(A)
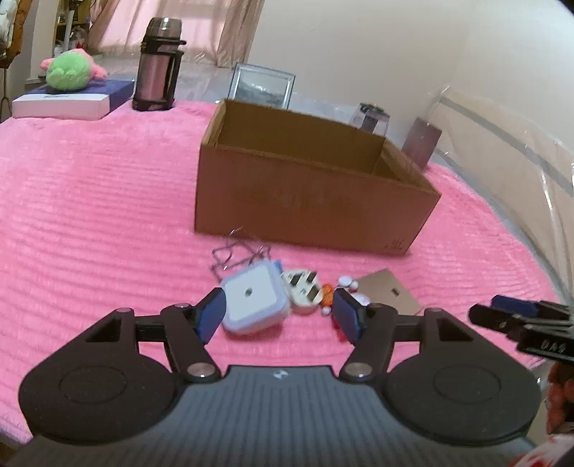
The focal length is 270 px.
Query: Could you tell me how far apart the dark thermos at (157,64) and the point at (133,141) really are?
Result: 0.285 meters
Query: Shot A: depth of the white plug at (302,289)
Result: 0.292 meters
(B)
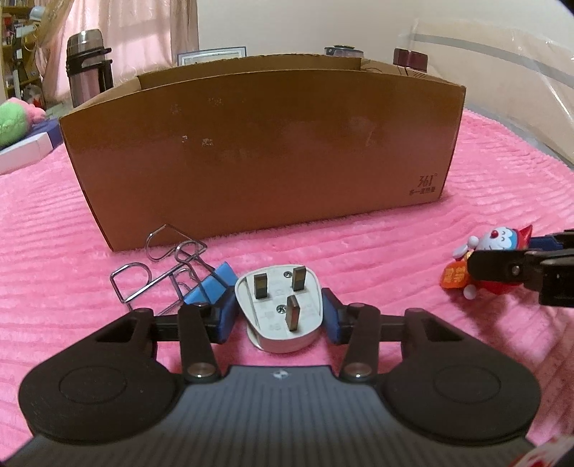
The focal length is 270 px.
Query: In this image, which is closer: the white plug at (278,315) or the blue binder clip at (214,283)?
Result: the white plug
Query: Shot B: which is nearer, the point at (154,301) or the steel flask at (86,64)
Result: the point at (154,301)
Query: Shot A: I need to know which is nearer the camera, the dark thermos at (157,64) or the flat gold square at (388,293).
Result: the flat gold square
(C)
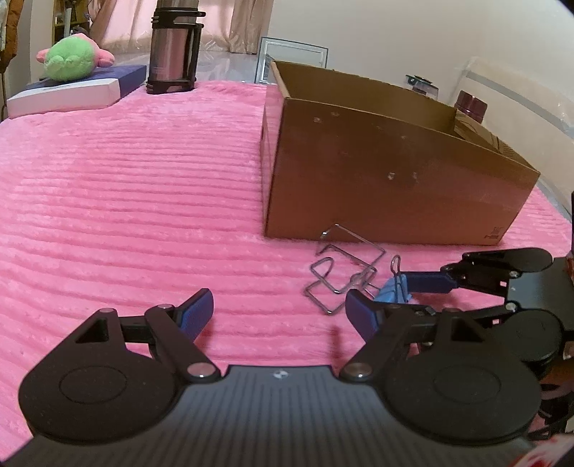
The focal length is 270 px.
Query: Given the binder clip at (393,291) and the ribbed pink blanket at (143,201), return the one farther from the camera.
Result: the ribbed pink blanket
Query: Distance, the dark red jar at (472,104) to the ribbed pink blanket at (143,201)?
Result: 0.922 meters
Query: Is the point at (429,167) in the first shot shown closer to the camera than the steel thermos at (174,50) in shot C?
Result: no
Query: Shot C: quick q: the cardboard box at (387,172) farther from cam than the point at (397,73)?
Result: no
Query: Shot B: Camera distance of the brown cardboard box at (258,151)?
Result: 0.179 meters
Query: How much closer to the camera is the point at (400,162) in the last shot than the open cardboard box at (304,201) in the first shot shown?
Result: 0.131 meters
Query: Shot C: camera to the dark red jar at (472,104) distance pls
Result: 0.626 meters
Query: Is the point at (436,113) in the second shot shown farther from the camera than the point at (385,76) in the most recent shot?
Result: no
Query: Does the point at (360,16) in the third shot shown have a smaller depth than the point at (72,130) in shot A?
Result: no
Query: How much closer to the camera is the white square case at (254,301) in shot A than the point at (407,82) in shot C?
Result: 0.353 meters
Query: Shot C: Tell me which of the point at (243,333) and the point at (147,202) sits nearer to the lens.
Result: the point at (243,333)
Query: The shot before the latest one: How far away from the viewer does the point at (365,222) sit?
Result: 0.231 meters
